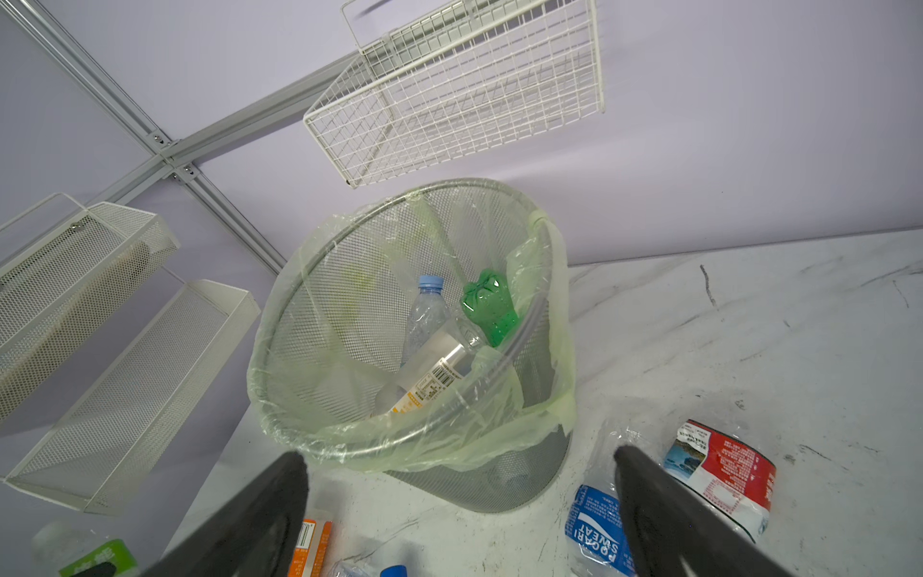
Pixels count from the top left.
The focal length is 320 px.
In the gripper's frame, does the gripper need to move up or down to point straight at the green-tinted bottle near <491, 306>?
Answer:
down
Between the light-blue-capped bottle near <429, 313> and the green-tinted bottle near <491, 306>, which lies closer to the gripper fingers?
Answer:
green-tinted bottle
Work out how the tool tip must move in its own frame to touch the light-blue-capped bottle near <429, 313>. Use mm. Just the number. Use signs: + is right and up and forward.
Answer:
(-38, -140, 304)
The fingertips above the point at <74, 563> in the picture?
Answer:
yes
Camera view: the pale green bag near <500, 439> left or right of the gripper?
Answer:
right
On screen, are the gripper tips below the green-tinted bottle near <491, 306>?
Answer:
yes
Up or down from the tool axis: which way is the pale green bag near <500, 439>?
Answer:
down
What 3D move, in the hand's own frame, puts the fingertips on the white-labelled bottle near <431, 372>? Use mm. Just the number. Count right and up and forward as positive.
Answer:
(-26, -128, 184)
